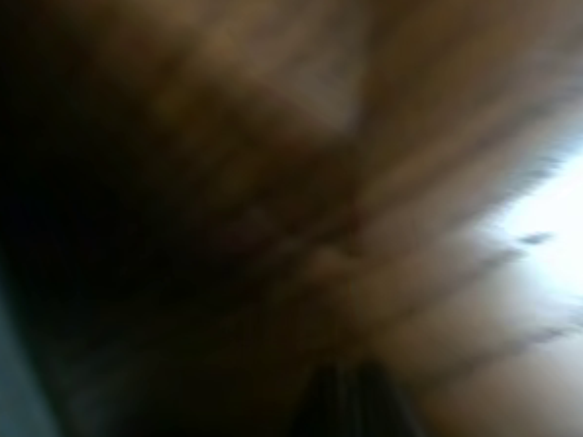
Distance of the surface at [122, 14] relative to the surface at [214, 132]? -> 2.2 centimeters
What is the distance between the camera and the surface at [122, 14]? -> 9.1 centimeters
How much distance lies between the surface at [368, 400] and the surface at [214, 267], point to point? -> 4.9 centimeters
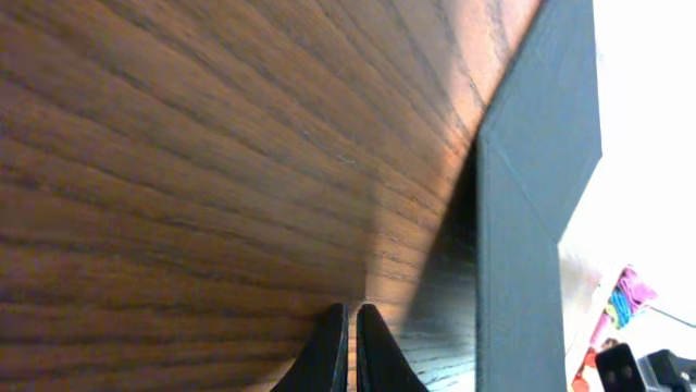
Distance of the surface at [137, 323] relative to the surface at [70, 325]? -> 0.9 centimeters
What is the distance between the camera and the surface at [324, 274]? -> 8.9 centimeters
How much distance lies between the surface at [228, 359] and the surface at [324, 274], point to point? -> 2.8 centimeters
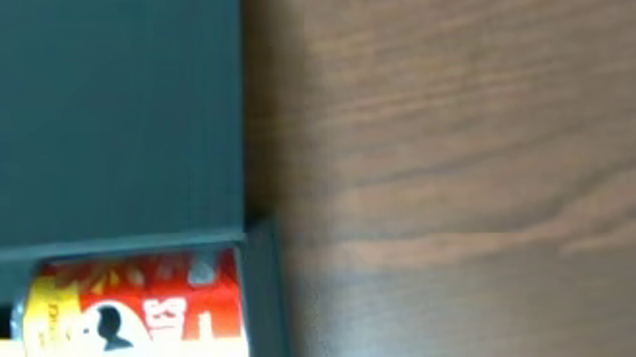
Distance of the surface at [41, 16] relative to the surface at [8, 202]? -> 9.0 centimeters
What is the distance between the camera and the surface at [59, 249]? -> 24.2 centimeters
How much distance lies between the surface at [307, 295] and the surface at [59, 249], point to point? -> 12.7 centimeters
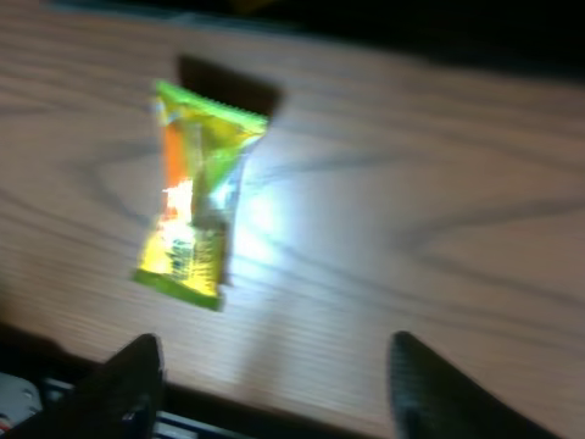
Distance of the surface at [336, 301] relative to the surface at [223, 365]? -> 10.0 centimeters
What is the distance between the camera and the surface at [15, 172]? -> 24.3 centimeters
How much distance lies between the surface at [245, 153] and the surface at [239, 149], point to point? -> 0.5 centimeters
